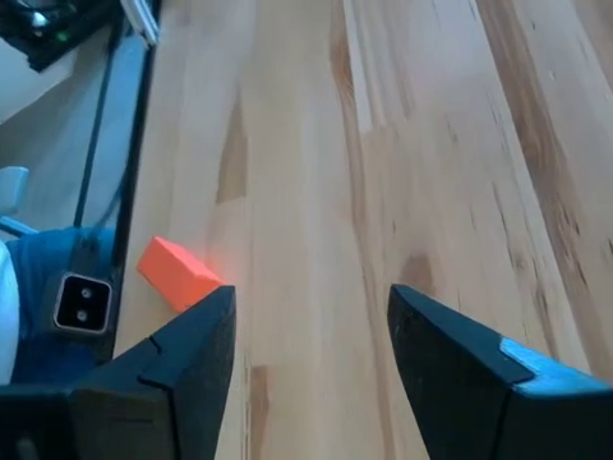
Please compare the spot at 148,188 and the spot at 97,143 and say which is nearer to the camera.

the spot at 148,188

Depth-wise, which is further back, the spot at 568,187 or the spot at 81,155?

the spot at 81,155

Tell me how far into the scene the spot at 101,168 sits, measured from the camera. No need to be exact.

209 cm

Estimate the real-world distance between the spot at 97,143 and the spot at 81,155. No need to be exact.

13 cm

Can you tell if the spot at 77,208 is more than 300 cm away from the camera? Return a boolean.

false

